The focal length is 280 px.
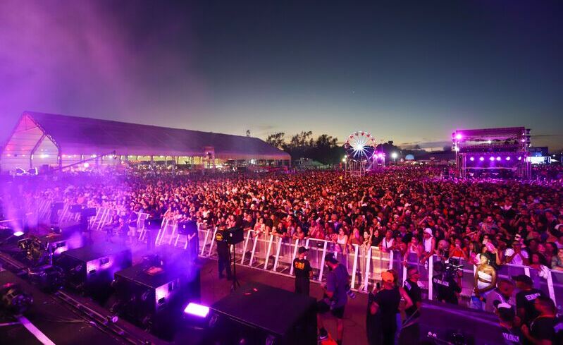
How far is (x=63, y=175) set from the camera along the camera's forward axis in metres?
27.4

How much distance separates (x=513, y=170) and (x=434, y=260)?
33127mm

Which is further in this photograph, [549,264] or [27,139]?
[27,139]

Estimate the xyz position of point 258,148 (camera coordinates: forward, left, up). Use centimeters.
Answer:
(5206, 426, 452)

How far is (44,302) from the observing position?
5418mm

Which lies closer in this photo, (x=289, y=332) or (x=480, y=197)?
(x=289, y=332)

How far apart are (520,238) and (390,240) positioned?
2.77 metres

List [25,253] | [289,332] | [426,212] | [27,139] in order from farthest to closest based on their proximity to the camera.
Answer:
1. [27,139]
2. [426,212]
3. [25,253]
4. [289,332]

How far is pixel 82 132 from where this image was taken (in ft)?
94.1

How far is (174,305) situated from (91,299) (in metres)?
2.18

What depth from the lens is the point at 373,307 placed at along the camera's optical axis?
12.7 feet

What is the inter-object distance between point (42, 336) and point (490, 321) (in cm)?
616

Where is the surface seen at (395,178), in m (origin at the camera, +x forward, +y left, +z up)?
(26.27, -10.88, -0.54)

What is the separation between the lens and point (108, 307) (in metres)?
5.41

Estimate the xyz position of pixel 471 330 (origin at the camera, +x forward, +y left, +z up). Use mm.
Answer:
(2762, -1906, -1581)

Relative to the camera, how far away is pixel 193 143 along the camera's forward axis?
1604 inches

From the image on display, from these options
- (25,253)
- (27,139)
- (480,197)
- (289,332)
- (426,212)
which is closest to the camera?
(289,332)

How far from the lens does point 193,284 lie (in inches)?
197

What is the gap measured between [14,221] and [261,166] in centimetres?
4730

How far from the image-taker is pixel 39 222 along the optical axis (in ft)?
45.0

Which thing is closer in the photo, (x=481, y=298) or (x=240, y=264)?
(x=481, y=298)

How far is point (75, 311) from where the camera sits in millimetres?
5027

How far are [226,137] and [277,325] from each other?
49706 mm
